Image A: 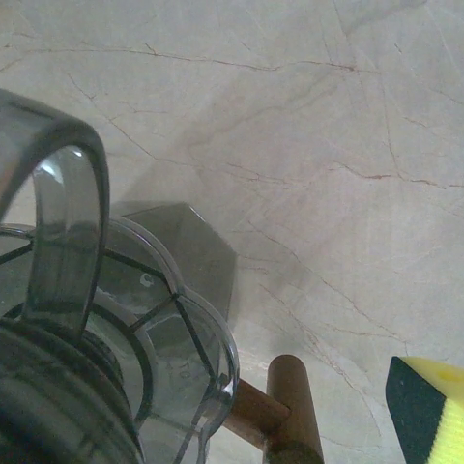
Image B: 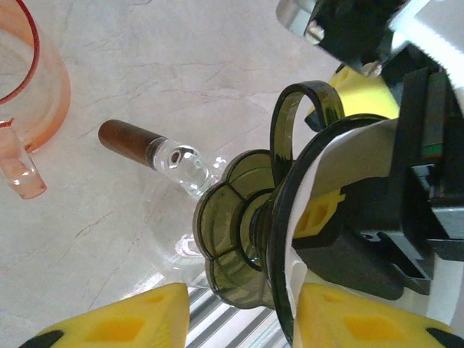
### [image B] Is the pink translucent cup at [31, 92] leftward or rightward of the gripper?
Going by the photo, left.

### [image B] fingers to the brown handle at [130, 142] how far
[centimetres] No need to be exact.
About 13 cm straight-line.

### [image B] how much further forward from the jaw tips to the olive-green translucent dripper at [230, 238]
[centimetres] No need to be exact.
7 cm forward.

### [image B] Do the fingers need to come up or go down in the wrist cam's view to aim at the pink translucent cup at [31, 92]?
It has to go up to point at the pink translucent cup at [31, 92].

